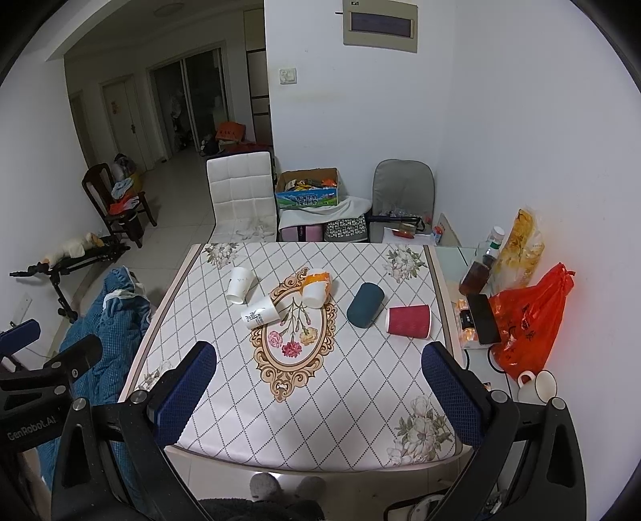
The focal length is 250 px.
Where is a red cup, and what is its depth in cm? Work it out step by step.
Location: (409, 321)
Endpoints: (408, 305), (408, 338)
Size in the image = 338 − 305 = 33 px
True size ≈ 8.2 cm
Distance = focal length × true size / size in the image = 250 × 8.2 / 33 = 62.1 cm
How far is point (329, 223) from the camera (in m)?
1.376
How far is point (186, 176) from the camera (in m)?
3.197
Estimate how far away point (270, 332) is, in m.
0.633
